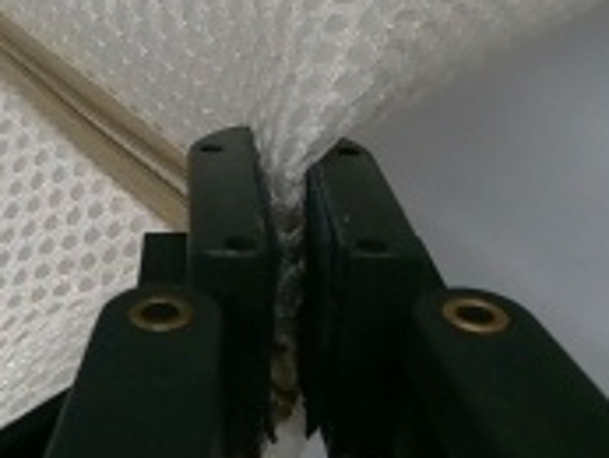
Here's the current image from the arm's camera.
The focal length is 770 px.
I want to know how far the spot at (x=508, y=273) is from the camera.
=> 19 cm
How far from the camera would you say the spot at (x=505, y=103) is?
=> 21 cm
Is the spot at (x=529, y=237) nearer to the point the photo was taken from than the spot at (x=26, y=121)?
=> No
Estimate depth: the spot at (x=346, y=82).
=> 10 cm
